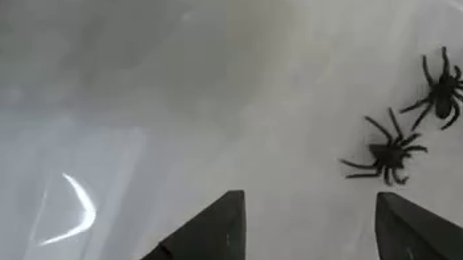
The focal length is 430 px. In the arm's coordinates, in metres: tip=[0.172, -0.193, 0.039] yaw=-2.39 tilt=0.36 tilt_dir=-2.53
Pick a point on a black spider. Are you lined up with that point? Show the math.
Black spider: at (392, 151)
Going straight down, the gripper lands at: (259, 146)
Offset right in the image ≈ 0.053 m
Offset up in the image ≈ -0.010 m
Image right, in the arm's axes = (cos(yaw), sin(yaw)) = (cos(-2.39), sin(-2.39)) = (-0.731, -0.683)
Image up, in the arm's axes = (-sin(yaw), cos(yaw)) = (0.683, -0.731)
Move = offset right × image right + offset up × image up = 0.053 × (-0.731, -0.683) + (-0.010) × (0.683, -0.731) = (-0.046, -0.029) m
Target = tip + move = (0.172, -0.193) + (-0.046, -0.029) = (0.126, -0.222) m
Length of the move = √((-0.046)² + (-0.029)²) = 0.054 m
Lined up (within 0.02 m)? 0.054 ≥ 0.02, so no
